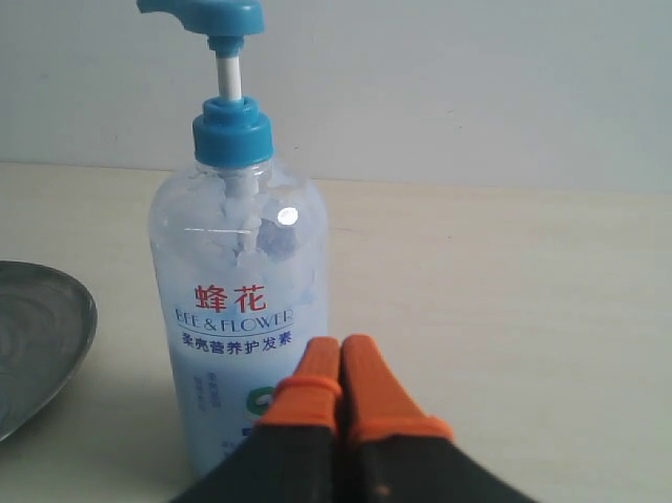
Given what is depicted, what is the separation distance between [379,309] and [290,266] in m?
0.238

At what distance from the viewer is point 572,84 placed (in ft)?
1.955

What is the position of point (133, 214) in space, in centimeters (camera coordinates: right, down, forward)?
(-24.0, -4.4, 61.4)

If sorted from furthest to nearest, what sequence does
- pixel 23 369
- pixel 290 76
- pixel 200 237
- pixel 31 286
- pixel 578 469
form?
pixel 290 76, pixel 31 286, pixel 23 369, pixel 578 469, pixel 200 237

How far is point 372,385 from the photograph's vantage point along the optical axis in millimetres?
93

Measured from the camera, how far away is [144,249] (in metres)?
0.550

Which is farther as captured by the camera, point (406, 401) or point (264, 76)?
point (264, 76)

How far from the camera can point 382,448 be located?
7.5 centimetres

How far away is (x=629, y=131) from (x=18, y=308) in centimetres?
67.4

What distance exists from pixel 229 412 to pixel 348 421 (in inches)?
7.45

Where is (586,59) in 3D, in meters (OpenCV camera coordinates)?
(0.280, -0.215, 0.578)

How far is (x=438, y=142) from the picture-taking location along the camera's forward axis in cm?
65.5

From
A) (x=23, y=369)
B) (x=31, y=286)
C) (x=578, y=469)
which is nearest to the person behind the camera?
(x=578, y=469)

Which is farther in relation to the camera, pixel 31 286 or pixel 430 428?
pixel 31 286

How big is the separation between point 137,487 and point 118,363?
11.6 centimetres

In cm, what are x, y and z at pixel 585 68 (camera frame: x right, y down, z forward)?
(28.1, -20.7, 58.4)

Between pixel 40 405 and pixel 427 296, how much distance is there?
1.030 ft

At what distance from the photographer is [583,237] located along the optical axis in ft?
1.882

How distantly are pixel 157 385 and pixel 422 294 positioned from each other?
0.784ft

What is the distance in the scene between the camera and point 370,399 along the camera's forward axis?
0.291 feet

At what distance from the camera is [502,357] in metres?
0.413

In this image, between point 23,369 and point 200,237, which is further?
point 23,369

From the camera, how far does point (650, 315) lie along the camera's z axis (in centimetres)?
46.0
